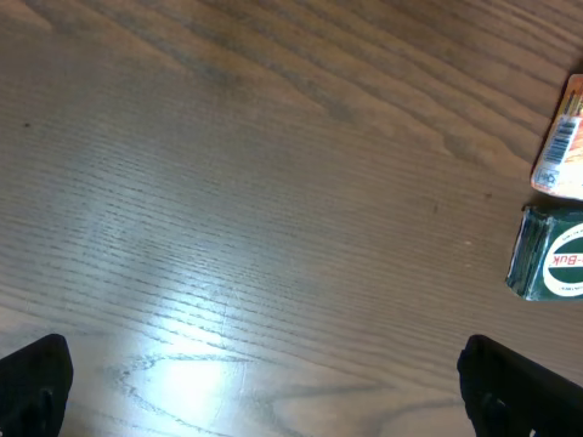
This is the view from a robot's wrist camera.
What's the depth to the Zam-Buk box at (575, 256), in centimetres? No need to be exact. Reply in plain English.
The Zam-Buk box at (575, 256) lies at roughly 28 centimetres from the camera.
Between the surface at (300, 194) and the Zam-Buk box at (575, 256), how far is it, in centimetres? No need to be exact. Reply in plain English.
The 3D distance between the Zam-Buk box at (575, 256) and the surface at (300, 194) comes to 19 centimetres.
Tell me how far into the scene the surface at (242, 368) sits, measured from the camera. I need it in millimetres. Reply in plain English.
The camera is separated from the surface at (242, 368) by 293 millimetres.
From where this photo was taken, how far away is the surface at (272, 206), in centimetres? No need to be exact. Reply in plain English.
In this image, the depth of the surface at (272, 206) is roughly 26 centimetres.
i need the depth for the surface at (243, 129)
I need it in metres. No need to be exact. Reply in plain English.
The surface at (243, 129) sits 0.24 metres from the camera.
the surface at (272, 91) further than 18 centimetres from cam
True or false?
true
